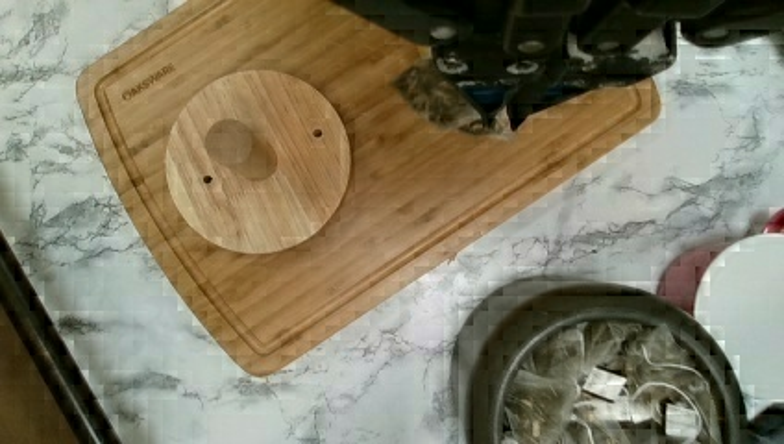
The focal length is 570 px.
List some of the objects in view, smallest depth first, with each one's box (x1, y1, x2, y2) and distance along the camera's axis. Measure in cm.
clear plastic bag: [625, 326, 721, 444], 32.2 cm
clear plastic bag: [505, 370, 581, 444], 32.2 cm
clear plastic bag: [531, 326, 586, 381], 32.3 cm
clear plastic bag: [582, 322, 642, 372], 32.5 cm
dark cooking pot: [453, 279, 747, 444], 34.0 cm
white round lid: [695, 233, 784, 411], 38.8 cm
round wooden lid: [166, 70, 351, 253], 39.4 cm
red round object: [656, 244, 729, 314], 42.9 cm
wooden cutting board: [78, 0, 658, 376], 46.0 cm

